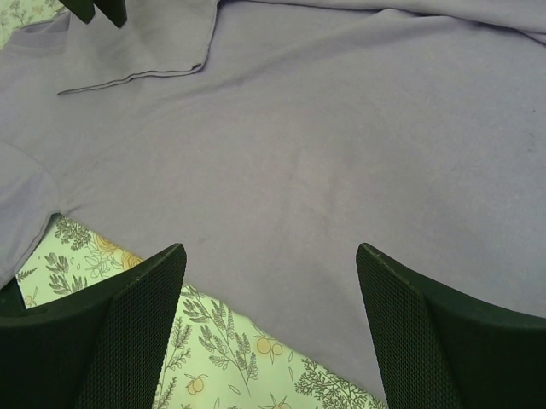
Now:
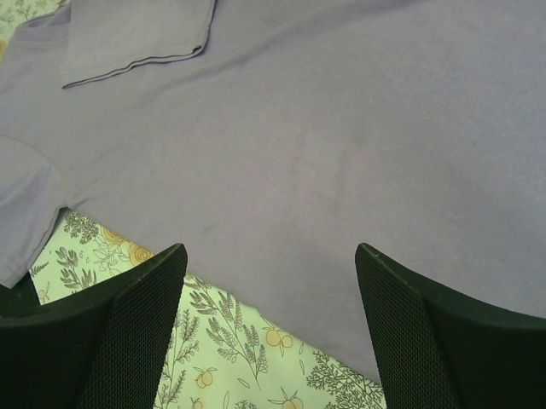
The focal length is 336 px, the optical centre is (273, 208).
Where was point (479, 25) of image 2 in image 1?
[457, 65]
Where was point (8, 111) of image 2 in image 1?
out of view
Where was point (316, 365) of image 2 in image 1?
[304, 372]
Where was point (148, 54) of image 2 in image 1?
[148, 68]
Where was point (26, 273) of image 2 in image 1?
[13, 278]
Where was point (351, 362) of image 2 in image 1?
[337, 369]
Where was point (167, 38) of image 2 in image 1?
[167, 54]
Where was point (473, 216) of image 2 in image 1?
[450, 236]
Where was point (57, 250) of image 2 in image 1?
[46, 256]
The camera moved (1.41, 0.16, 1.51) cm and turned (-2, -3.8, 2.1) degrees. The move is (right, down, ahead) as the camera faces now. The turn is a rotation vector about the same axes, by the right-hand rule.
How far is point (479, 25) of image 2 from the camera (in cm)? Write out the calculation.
Same point in image 1: (457, 65)
Lens distortion: small
Without the rotation = (457, 65) rotated by (2, 3.8, -2.1) degrees = (484, 37)
Parallax in y = 37 - 25 = 12 px
Pixels from centre = 37 - 208 = -171 px
Depth = (focal length * move down - pixels from centre * move ahead) / parallax = (336 * 0.16 - (-171) * 1.51) / 12 = (53.76 - (-258.21)) / 12 = 311.97 / 12 = 26.0 cm
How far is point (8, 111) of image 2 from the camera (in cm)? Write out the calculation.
Same point in image 1: out of view, so can't triangulate
Estimated depth: about 40.2 cm
